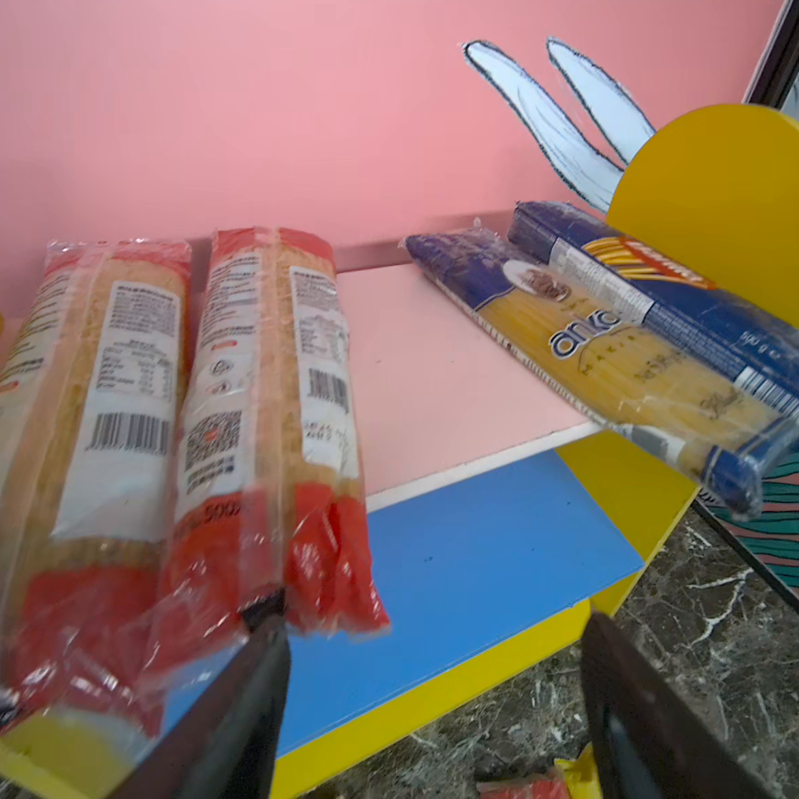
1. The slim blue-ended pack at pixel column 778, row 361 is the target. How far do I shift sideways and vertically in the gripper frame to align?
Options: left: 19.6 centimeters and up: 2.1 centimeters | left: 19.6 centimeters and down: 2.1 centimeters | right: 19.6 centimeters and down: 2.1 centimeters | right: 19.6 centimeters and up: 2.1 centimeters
right: 19.6 centimeters and down: 2.1 centimeters
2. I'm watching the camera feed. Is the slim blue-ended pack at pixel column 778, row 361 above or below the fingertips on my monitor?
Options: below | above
above
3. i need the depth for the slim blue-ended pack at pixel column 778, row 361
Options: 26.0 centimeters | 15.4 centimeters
26.0 centimeters
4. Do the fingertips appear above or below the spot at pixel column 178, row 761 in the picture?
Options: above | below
above
